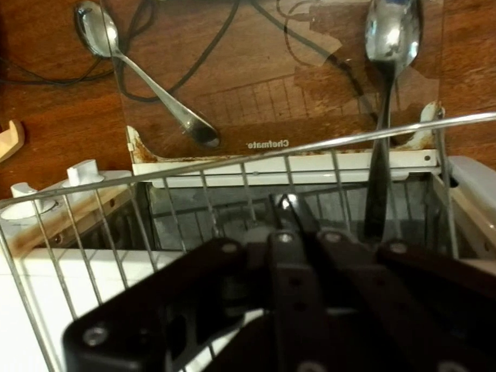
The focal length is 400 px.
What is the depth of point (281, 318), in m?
0.083
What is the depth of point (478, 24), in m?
0.314
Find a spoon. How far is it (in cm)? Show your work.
Position in the image: (194, 125)
Endpoints: (75, 7), (205, 145)
Apparent size = sqrt((205 - 75)**2 + (145 - 7)**2) = 190 px
True size ~ 19.0 cm
Depth = focal length * true size / apparent size = 400 * 19.0 / 190 = 40.0 cm
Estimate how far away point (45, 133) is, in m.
0.456
